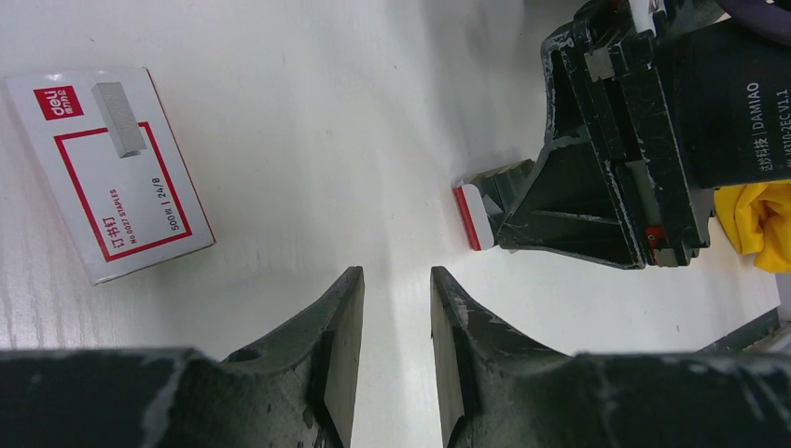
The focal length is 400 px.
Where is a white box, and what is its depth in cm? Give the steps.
Location: (91, 116)
Endpoints: (74, 72), (151, 264)
Size in pixels = sqrt((151 - 74)^2 + (264 - 72)^2) = 207 px
True size ≈ 6.7 cm
Distance = focal length * true size / size in pixels = 400 * 6.7 / 207 = 12.9 cm
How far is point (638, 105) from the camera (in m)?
0.12
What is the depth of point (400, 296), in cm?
20.4
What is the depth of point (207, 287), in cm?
15.4
